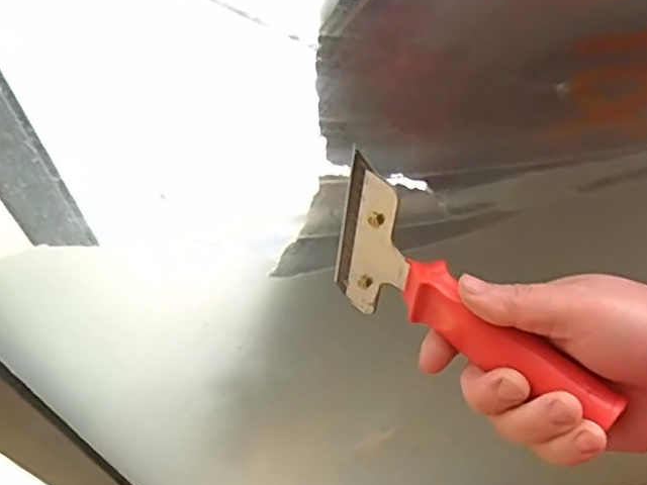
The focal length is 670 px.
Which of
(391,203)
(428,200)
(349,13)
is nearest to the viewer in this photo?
(349,13)

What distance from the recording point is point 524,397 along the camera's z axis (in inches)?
11.30

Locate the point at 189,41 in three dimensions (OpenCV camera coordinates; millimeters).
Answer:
(-252, -379, 1299)

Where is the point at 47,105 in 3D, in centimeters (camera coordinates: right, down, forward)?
(-50.9, -25.2, 128.0)

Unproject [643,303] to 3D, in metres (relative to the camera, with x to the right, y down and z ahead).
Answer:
(0.135, 0.026, 0.275)

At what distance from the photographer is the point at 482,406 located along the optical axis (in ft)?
0.98

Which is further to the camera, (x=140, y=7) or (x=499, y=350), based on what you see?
(x=140, y=7)

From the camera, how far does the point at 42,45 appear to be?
4.147ft

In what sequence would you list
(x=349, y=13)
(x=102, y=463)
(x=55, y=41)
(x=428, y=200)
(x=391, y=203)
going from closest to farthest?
(x=349, y=13) < (x=391, y=203) < (x=428, y=200) < (x=102, y=463) < (x=55, y=41)

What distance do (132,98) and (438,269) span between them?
1.13m

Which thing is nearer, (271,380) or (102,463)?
(271,380)

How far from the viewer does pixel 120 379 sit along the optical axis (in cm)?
53.9

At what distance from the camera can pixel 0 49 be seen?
1230 mm

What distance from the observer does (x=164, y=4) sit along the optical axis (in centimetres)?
127.7

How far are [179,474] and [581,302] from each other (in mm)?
619

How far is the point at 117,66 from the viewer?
130.4cm

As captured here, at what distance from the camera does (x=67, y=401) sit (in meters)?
0.57

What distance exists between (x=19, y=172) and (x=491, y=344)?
95.0 cm

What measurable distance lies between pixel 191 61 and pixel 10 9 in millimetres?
318

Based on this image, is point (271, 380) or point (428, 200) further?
point (271, 380)

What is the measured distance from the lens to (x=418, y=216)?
1.303 ft

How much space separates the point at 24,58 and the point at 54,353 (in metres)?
0.93

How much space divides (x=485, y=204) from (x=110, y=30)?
3.567ft
